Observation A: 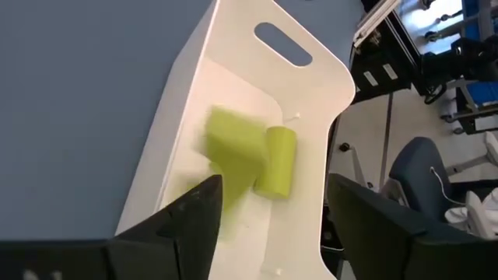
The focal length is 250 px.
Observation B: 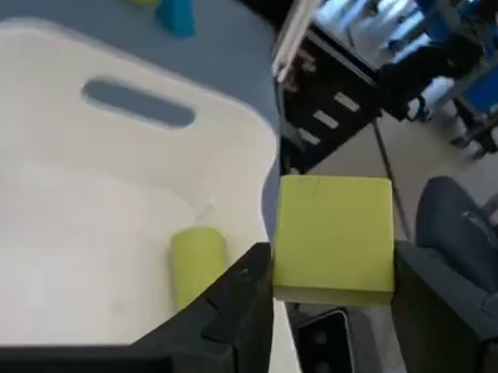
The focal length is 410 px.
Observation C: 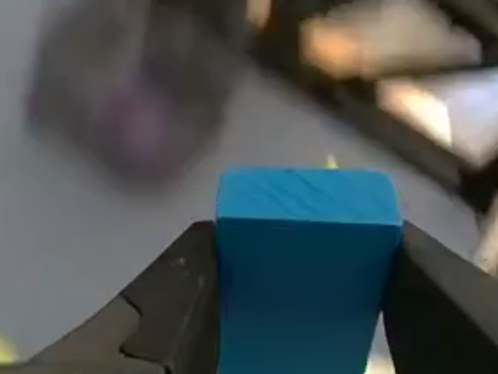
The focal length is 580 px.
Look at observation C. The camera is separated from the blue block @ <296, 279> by 9.6 cm.
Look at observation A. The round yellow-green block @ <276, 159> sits 21.2 cm from the camera.
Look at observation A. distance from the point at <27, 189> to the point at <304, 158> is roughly 18.7 cm
